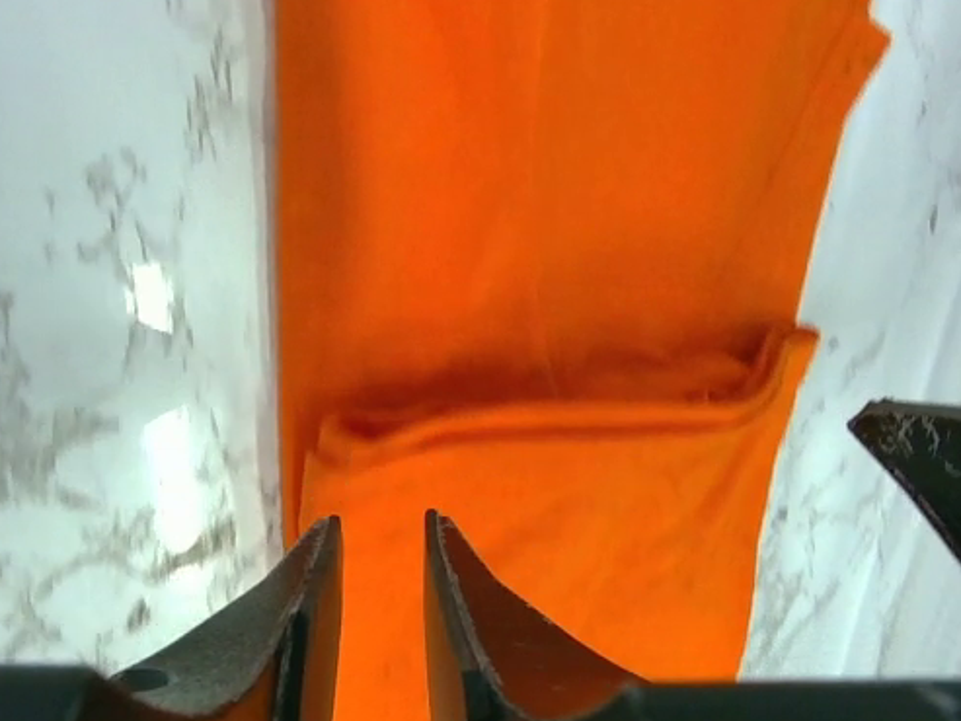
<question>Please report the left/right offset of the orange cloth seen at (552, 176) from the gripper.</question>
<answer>right 4.8 cm</answer>
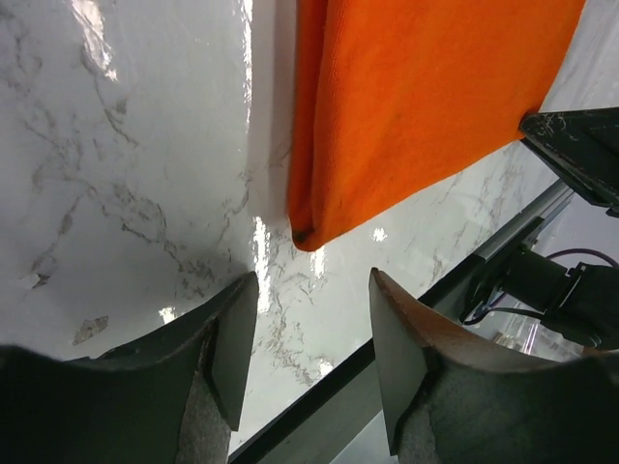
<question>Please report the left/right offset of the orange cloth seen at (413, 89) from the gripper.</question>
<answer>right 4.0 cm</answer>
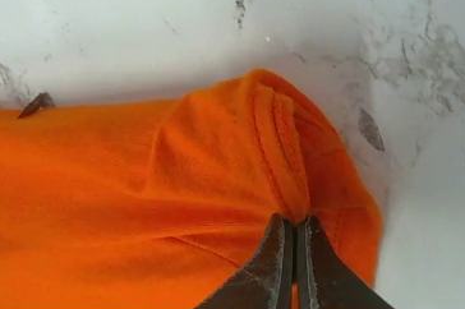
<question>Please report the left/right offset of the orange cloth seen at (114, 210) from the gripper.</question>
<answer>left 6.9 cm</answer>
